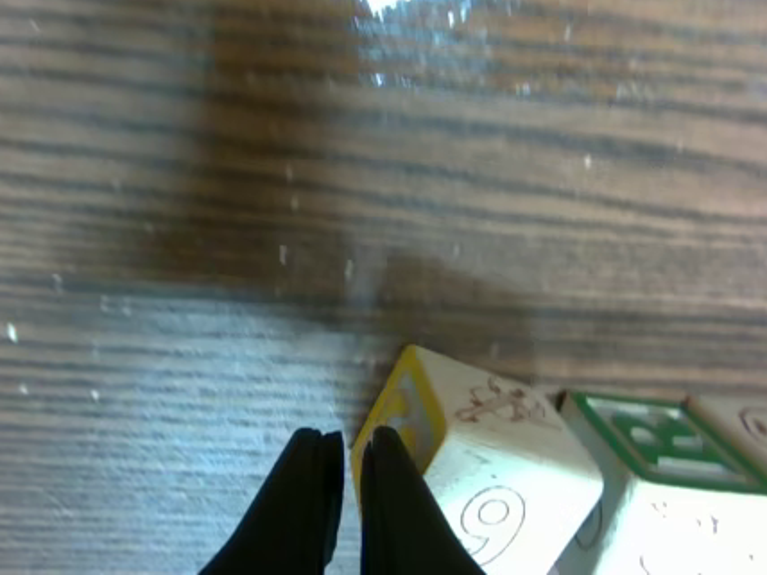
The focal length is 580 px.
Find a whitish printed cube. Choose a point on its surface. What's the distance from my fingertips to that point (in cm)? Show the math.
Where the fingertips would meet: at (325, 459), depth ≈ 9.5 cm
Whitish printed cube: at (506, 466), depth ≈ 9.5 cm
Forward = object depth − fingertip depth = 9.5 − 9.5 = 0.0 cm
Right of the fingertips ≈ 2.9 cm
Down from the fingertips ≈ 0.1 cm
Distance = √(forward² + right² + down²) = √(0.0² + 2.9² + 0.1²) = 2.9 cm
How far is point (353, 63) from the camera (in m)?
0.099
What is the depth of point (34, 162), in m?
0.100
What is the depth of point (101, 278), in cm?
10.8
